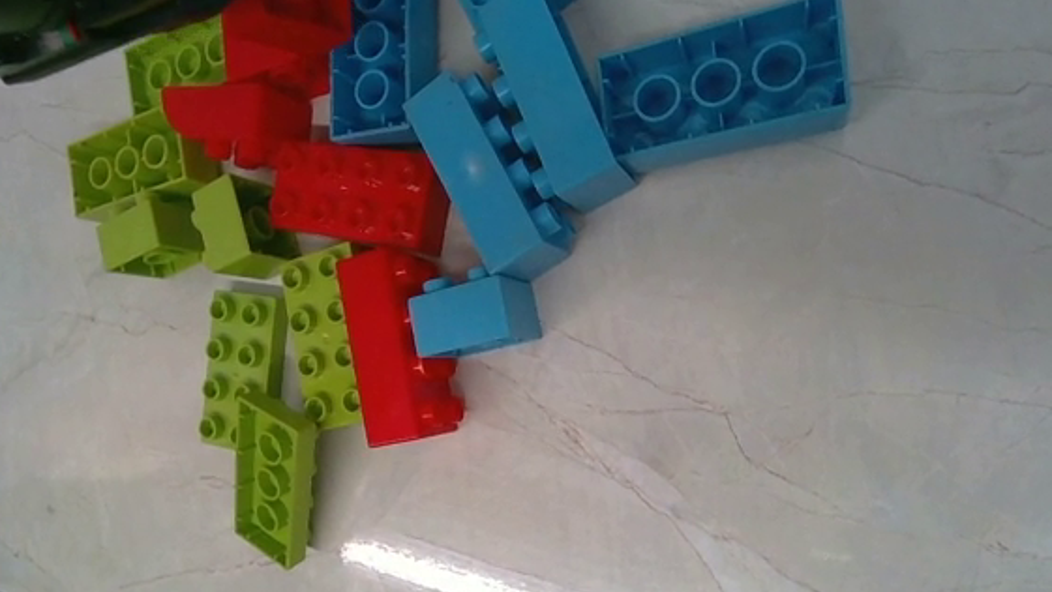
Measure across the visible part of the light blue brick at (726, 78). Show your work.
Physical size ≈ 3.4 cm
Opposite edges: (714, 27), (743, 149)
Apparent size = sqrt((743 - 714)^2 + (149 - 27)^2) = 125 px
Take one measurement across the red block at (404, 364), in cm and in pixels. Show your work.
Physical size ≈ 6.2 cm
Opposite edges: (384, 248), (418, 438)
Apparent size = sqrt((418 - 384)^2 + (438 - 248)^2) = 193 px
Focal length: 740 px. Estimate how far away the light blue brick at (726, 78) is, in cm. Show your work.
Distance = focal length * physical size / apparent size = 740 * 3.4 / 125 = 20.1 cm
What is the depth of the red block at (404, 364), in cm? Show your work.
Distance = focal length * physical size / apparent size = 740 * 6.2 / 193 = 23.8 cm
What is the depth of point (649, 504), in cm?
23.6
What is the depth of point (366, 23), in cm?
24.7
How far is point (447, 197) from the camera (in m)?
0.255
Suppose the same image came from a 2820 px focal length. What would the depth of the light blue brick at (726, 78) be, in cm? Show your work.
Distance = focal length * physical size / apparent size = 2820 * 3.4 / 125 = 76.7 cm
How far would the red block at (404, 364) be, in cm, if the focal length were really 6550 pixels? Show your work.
Distance = focal length * physical size / apparent size = 6550 * 6.2 / 193 = 210.4 cm
